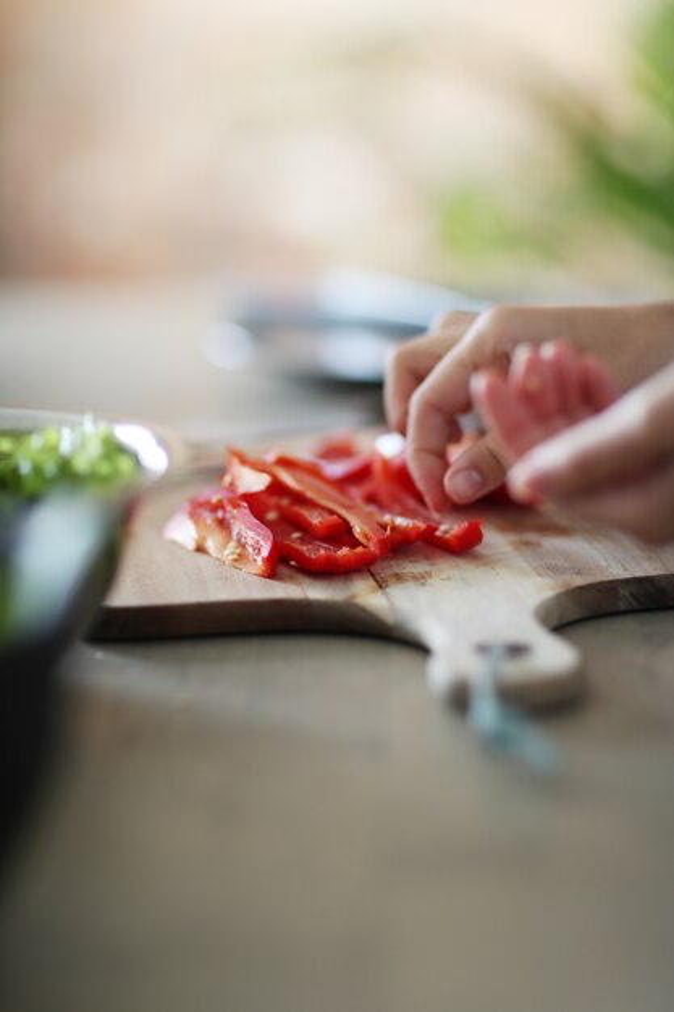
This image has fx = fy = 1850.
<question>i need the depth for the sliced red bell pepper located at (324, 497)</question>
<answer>78.6 cm</answer>
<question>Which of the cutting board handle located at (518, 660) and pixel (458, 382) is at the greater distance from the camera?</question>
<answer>pixel (458, 382)</answer>
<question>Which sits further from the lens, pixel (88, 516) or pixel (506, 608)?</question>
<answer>pixel (506, 608)</answer>
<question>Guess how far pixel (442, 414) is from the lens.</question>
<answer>77.8 cm</answer>
